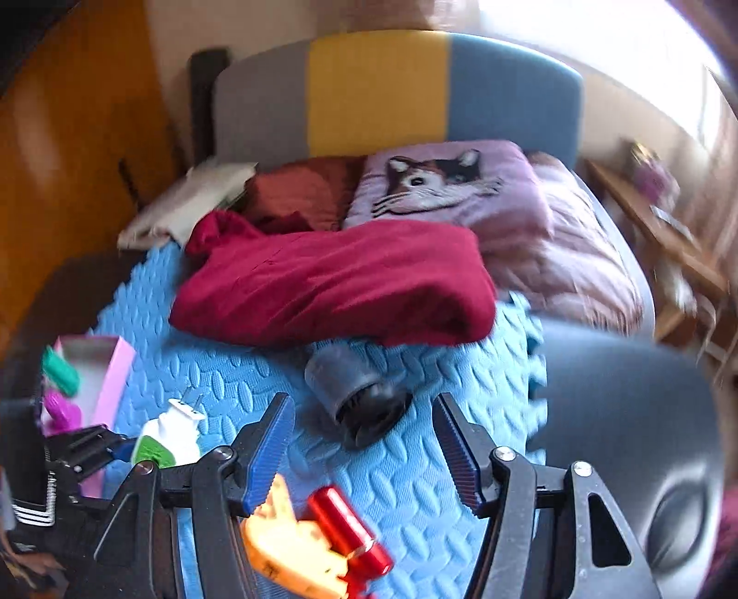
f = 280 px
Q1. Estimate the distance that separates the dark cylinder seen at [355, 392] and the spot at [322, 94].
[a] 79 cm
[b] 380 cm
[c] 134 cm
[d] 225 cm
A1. a

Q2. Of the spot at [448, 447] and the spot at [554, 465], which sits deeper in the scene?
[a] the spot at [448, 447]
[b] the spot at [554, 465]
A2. b

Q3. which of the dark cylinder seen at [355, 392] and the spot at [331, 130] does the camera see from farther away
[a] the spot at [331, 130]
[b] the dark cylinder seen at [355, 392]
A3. a

